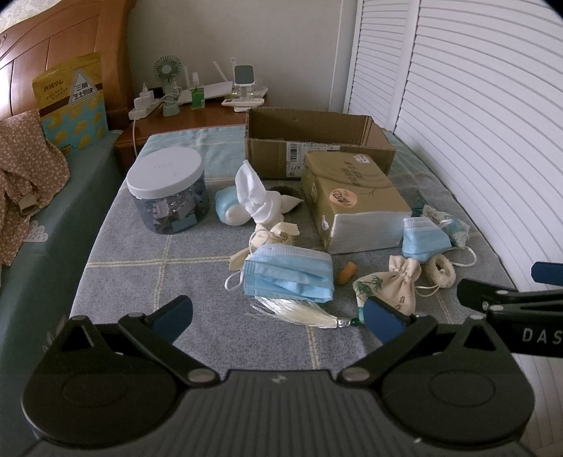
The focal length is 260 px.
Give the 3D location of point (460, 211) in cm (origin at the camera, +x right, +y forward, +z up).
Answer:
(30.1, 35.4, 4.3)

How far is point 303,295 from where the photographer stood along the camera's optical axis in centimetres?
23.0

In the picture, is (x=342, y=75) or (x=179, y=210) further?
(x=342, y=75)

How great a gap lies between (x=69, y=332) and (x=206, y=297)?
184 millimetres

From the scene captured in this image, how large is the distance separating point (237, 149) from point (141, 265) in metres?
0.280

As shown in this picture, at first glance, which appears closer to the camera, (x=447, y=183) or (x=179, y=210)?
(x=179, y=210)

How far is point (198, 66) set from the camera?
2.747 feet

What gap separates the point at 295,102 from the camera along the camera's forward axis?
1002mm

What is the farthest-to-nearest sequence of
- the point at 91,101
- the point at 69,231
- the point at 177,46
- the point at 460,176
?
the point at 177,46 > the point at 91,101 > the point at 69,231 > the point at 460,176

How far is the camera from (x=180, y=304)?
0.122 m

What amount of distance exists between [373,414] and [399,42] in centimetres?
79.1

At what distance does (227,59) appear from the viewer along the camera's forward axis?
83.7cm

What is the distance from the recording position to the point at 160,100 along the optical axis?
80.3cm

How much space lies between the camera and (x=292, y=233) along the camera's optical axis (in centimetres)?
25.9

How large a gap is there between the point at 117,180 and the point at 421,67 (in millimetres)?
888

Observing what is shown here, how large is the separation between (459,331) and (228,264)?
0.238 metres

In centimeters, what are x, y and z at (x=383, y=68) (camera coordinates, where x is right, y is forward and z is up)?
(32.2, 63.2, 51.4)

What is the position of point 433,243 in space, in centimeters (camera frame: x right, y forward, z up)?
(17.6, 25.8, -0.7)

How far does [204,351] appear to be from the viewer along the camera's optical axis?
8.18 inches

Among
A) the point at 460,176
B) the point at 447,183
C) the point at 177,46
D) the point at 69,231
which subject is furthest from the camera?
the point at 177,46

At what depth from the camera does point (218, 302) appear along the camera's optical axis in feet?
0.799

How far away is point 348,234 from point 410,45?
0.523m

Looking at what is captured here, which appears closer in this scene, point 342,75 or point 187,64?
point 187,64
